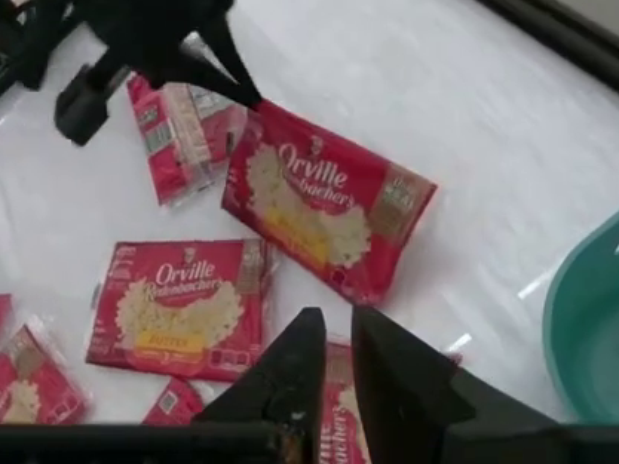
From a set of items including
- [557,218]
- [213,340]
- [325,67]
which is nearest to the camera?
[557,218]

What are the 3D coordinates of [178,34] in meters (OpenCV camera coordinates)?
(-0.074, -0.111, 0.270)

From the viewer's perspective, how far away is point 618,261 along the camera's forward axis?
0.737ft

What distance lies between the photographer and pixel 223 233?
15.29 inches

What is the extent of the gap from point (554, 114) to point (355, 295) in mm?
181

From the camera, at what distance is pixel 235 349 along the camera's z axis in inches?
13.09

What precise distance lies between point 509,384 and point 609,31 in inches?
9.29

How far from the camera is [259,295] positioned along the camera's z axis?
1.126 feet

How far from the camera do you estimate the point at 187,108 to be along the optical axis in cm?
43.7

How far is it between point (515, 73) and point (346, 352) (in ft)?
0.76

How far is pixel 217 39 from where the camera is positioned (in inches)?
11.33

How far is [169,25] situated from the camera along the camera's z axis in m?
0.26

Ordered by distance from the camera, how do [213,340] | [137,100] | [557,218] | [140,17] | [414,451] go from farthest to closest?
1. [137,100]
2. [213,340]
3. [557,218]
4. [140,17]
5. [414,451]

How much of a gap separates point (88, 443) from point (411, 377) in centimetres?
4.9

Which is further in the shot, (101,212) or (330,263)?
(101,212)

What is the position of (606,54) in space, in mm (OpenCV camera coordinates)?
(193, -116, 322)

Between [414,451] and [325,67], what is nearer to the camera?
[414,451]

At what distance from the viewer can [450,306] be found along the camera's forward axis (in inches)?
12.07

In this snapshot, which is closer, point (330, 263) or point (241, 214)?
point (330, 263)

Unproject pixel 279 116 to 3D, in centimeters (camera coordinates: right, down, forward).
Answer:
(-2.1, -7.9, 33.2)

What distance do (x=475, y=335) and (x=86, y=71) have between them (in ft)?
0.93

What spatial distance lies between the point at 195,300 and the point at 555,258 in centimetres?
24.7

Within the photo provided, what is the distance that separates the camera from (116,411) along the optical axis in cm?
35.9
